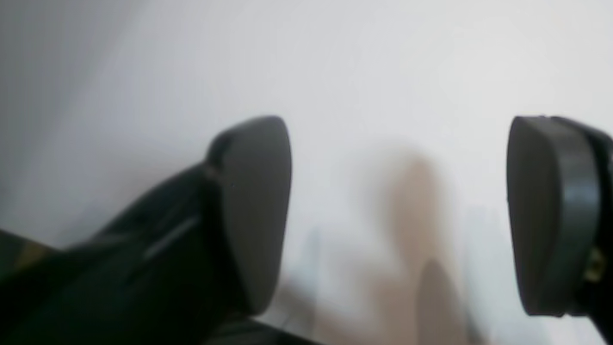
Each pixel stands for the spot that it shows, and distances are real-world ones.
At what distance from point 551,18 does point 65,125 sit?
28.4cm

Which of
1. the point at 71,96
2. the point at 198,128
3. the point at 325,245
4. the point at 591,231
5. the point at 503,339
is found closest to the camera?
the point at 591,231

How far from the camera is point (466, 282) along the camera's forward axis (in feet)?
0.509

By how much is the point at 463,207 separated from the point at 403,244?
2.7 cm

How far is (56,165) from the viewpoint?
0.315 metres

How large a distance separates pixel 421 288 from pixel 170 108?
17.3 cm

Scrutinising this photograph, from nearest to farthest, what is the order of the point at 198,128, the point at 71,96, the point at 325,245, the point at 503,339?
the point at 503,339 < the point at 325,245 < the point at 198,128 < the point at 71,96

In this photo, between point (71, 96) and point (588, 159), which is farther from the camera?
point (71, 96)

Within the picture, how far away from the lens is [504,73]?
161 millimetres

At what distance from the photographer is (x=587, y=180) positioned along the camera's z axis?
0.068 m

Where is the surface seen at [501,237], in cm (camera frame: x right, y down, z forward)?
(6.6, 2.2, 15.0)

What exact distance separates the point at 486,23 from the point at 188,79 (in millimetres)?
163

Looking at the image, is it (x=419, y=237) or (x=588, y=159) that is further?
(x=419, y=237)

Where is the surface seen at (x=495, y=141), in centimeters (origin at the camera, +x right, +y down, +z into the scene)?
(6.7, -1.1, 15.8)

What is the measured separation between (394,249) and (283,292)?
0.055 m

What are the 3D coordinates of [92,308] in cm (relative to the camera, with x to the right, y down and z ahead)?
(-2.6, 1.7, 6.6)

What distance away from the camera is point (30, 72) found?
1.152 feet

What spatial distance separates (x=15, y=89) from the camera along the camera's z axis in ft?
1.171

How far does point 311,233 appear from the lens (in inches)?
7.88

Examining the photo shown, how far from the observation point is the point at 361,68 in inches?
7.93

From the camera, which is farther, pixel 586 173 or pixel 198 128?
pixel 198 128

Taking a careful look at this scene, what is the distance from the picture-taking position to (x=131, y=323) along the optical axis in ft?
0.236
